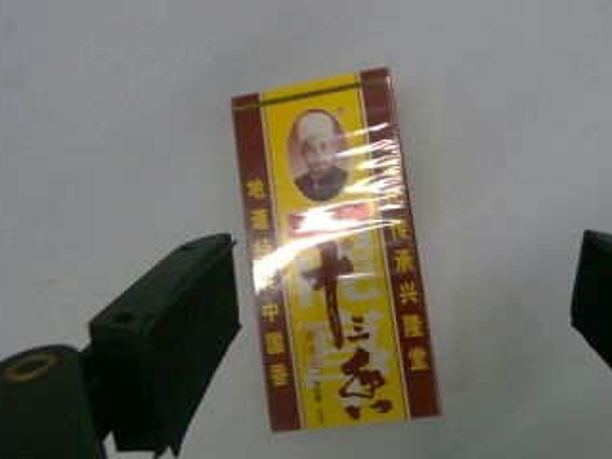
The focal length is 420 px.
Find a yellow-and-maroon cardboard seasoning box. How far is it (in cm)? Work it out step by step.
Position in the image: (345, 343)
Edges: (308, 83), (356, 423)
Apparent size = √((356 − 308)² + (423 − 83)²) = 343 px
True size ≈ 11.7 cm
Depth = focal length × true size / apparent size = 420 × 11.7 / 343 = 14.3 cm
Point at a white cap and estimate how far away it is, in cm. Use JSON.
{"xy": [314, 123], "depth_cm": 14.5}
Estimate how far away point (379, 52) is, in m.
0.168
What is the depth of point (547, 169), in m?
0.157
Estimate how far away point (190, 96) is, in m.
0.176
